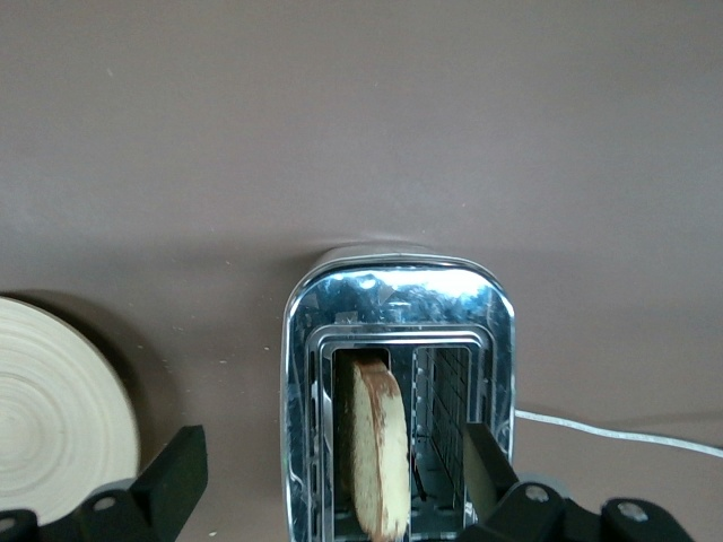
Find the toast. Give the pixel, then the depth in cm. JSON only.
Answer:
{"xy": [380, 447], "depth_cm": 24.3}

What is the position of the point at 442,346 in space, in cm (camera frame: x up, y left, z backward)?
(-4.7, -5.0, -28.0)

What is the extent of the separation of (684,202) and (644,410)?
23.2 centimetres

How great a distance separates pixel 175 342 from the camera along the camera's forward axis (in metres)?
0.454

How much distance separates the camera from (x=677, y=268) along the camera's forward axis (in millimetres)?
470

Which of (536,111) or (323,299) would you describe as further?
(536,111)

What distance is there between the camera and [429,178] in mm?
448

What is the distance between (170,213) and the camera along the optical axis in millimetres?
440

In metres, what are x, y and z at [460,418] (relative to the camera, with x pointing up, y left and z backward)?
(-0.104, -0.068, -0.310)

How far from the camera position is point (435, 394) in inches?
14.61

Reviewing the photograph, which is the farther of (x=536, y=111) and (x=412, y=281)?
(x=536, y=111)

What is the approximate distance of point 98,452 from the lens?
1.429 feet

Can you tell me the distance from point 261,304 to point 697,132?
0.492 metres

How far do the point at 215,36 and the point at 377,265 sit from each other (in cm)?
31.2

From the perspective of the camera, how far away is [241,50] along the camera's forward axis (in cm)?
42.8

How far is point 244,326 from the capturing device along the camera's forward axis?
45.5 cm

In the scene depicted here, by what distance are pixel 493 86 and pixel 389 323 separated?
30.0 centimetres

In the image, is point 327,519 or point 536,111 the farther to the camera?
point 536,111
